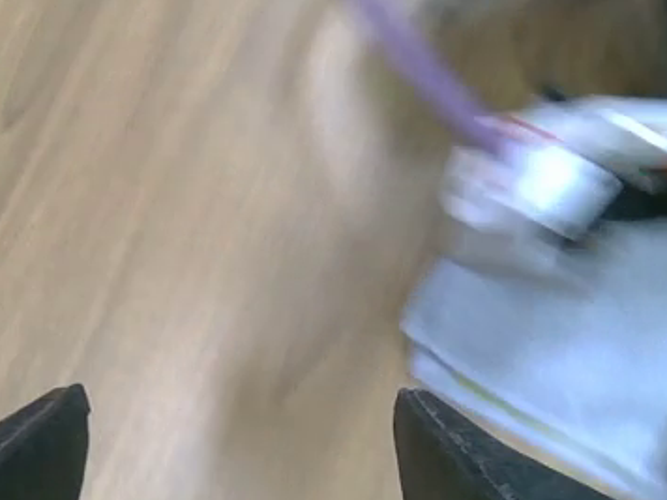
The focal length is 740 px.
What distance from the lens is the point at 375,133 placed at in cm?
30.4

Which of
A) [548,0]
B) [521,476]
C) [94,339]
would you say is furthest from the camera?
[548,0]

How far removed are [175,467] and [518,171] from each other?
0.571 feet

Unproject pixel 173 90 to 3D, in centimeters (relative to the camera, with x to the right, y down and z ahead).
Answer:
(-6.6, -6.5, 30.4)

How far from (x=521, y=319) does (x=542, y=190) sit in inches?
3.98

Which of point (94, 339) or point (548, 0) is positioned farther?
point (548, 0)

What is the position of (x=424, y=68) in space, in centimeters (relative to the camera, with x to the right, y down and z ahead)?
(3.6, -7.3, 30.8)

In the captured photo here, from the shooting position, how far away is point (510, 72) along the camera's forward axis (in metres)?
0.309

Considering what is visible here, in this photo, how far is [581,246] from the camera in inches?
11.56

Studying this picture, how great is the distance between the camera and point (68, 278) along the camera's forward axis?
0.958 ft

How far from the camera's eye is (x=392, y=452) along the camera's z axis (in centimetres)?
28.6

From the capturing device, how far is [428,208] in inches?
11.80

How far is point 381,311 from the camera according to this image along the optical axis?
11.56 inches

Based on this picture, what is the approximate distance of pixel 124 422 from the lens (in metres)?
0.284

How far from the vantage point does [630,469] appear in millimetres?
286

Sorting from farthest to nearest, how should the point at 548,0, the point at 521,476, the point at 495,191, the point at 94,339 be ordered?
the point at 548,0
the point at 94,339
the point at 495,191
the point at 521,476

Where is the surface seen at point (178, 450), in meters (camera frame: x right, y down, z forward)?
(-0.062, 0.080, 0.283)

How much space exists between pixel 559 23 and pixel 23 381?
0.855 ft

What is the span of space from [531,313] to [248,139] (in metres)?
0.133

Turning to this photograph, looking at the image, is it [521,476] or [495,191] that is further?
[495,191]

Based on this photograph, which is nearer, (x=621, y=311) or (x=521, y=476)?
(x=521, y=476)

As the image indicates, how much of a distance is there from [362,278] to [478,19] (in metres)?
0.115

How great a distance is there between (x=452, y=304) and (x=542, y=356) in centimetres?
4.0
